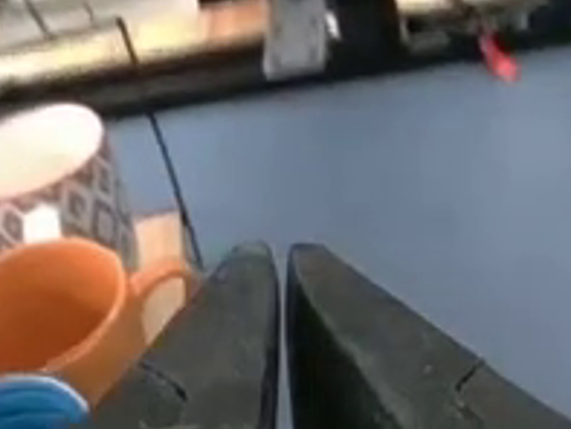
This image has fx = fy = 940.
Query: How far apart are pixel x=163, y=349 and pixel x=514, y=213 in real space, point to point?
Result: My estimate is 0.528 m.
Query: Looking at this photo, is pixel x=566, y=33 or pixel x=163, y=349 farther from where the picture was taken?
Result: Pixel x=566, y=33 is the more distant one.
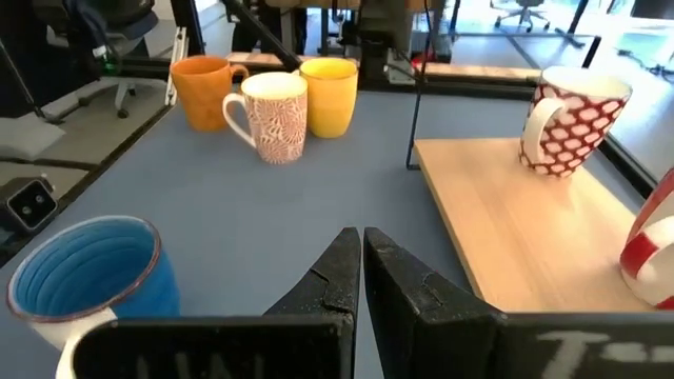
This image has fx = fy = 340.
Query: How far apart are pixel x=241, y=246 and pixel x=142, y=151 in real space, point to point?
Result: My estimate is 0.268 m.
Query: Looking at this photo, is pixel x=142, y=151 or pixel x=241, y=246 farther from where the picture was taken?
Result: Pixel x=142, y=151 is the more distant one.
